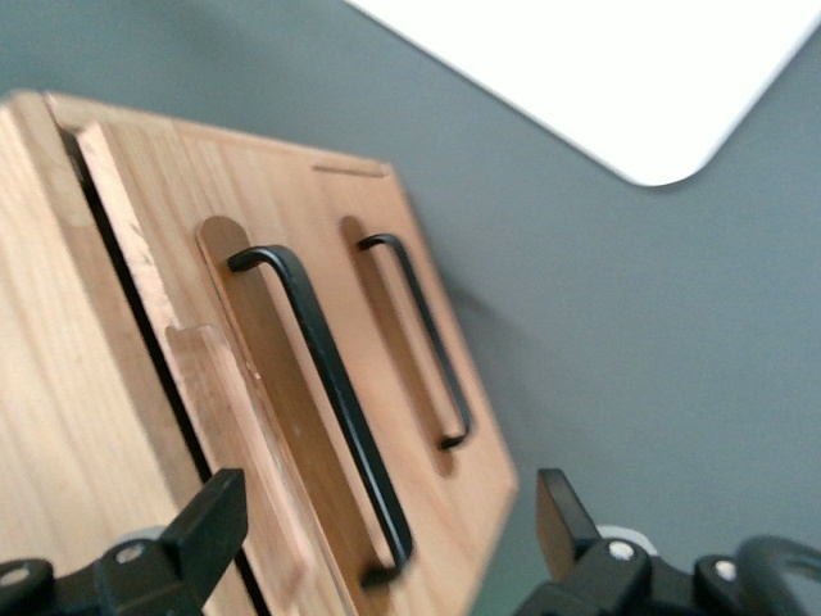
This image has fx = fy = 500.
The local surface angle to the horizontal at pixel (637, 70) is 1 deg.
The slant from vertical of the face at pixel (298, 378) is 6 deg.
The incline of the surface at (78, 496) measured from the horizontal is 7 deg.
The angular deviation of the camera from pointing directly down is 27 deg.
